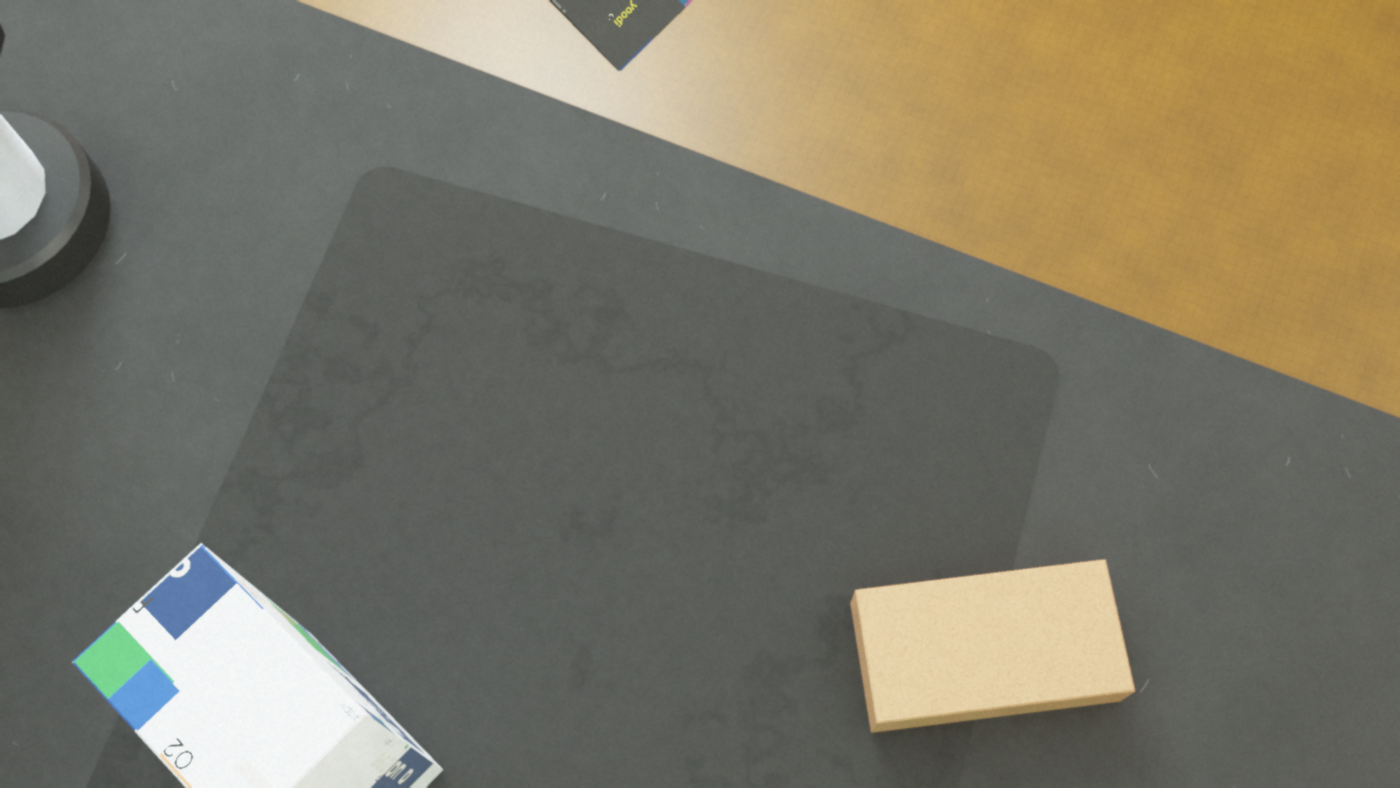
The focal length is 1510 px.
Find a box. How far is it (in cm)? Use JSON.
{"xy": [990, 646], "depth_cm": 68.6}
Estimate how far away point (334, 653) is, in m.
0.717
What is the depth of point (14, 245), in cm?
75.8
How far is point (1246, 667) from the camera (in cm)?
71.0
